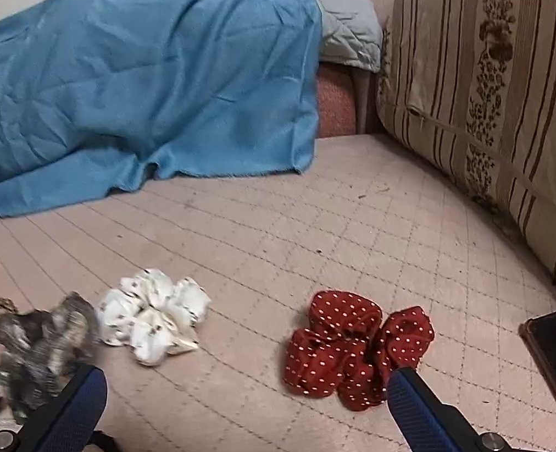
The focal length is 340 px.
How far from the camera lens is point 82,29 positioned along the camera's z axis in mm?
371

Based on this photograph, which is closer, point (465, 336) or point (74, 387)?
point (74, 387)

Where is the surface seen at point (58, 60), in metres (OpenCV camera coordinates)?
(-0.307, -0.256, 0.372)

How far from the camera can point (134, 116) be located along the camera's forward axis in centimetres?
43.5

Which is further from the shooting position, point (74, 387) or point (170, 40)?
point (170, 40)

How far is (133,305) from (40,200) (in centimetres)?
31.0

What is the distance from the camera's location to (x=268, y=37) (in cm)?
44.9

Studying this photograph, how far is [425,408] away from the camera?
78 mm

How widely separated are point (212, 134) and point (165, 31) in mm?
173

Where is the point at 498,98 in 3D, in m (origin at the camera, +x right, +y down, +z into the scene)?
(0.264, -0.160, 0.321)

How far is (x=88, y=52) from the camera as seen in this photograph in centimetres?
38.1

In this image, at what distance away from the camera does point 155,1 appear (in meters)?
0.39

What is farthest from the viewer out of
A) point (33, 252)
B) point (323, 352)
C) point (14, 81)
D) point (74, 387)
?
point (14, 81)

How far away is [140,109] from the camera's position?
43.5 centimetres

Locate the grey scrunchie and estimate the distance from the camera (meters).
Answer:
(45, 342), 0.158 meters

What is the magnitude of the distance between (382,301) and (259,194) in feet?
0.66

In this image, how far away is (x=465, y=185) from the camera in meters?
0.42

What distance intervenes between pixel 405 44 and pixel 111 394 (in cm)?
58.1
